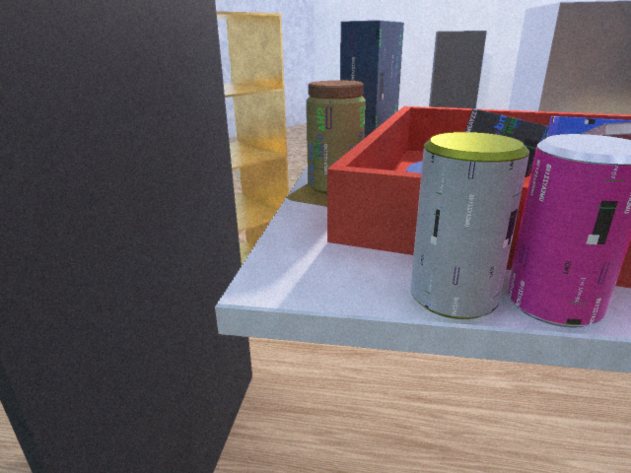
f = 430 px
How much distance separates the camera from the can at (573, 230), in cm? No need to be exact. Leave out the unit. 27
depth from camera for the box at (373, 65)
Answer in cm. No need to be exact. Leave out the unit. 65
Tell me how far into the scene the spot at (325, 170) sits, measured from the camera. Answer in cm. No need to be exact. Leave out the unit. 54
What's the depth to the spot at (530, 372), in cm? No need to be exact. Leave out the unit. 119
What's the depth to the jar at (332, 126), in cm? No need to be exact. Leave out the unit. 51
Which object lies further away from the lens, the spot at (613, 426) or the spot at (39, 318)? spot at (613, 426)
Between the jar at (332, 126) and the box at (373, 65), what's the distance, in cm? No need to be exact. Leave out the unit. 20
